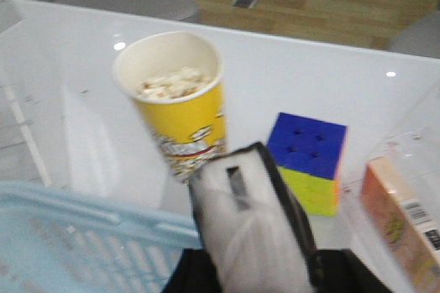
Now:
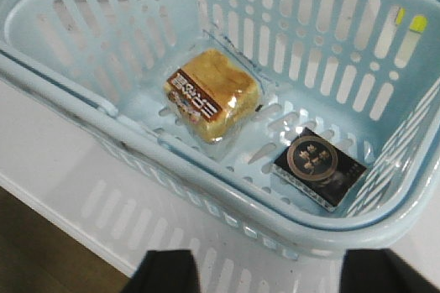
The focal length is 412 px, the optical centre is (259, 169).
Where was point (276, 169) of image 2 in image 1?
out of view
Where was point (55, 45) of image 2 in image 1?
out of view
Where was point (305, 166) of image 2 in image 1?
out of view
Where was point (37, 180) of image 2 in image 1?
out of view
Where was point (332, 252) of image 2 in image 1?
out of view
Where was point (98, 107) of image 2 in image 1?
out of view
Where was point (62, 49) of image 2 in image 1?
out of view
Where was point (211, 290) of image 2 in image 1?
out of view
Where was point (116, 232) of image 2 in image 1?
out of view
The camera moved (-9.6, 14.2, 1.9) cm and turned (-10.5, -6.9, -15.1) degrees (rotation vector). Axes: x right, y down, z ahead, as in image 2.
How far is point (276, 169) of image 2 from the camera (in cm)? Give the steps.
Match in image 1: out of view, so can't triangulate
Depth ≈ 39.8 cm
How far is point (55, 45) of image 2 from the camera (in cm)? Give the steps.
Match in image 1: out of view, so can't triangulate
Depth ≈ 32.6 cm
